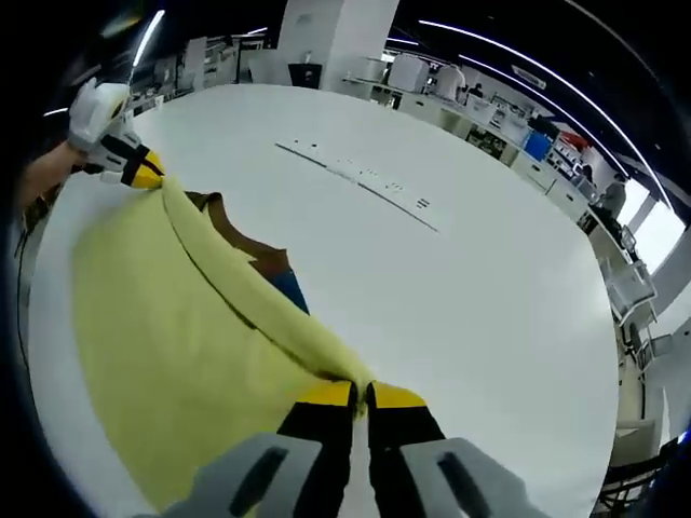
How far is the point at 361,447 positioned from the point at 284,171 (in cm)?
30.4

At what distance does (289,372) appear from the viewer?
121 mm

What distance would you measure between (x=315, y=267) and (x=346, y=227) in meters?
0.06

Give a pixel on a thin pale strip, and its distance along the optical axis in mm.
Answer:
(362, 176), 289 mm

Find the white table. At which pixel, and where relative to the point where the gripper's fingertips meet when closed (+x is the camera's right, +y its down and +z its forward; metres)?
(486, 303), offset (0.114, -0.028, 0.069)

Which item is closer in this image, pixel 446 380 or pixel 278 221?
pixel 446 380

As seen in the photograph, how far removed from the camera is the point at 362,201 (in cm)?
25.2

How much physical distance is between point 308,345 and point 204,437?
0.299 feet

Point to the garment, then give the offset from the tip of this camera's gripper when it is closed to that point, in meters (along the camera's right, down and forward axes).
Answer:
[184, 356], offset (-0.125, -0.002, -0.017)

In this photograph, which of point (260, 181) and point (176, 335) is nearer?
point (176, 335)

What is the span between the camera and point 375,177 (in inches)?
11.62

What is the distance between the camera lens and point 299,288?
0.16 metres

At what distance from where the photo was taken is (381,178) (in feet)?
0.97

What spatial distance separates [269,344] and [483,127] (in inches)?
83.52

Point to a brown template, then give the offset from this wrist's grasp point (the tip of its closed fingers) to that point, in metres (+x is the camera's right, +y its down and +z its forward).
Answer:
(232, 232), offset (-0.124, -0.094, 0.054)

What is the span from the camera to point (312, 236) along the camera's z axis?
0.664 ft

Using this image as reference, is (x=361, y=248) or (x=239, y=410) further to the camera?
(x=361, y=248)

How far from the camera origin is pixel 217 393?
101 mm

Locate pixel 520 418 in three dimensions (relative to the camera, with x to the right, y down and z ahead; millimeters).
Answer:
(140, 122, 128)

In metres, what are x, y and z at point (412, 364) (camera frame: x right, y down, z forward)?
(0.039, 0.062, 0.149)

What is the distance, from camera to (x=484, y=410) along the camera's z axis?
132mm
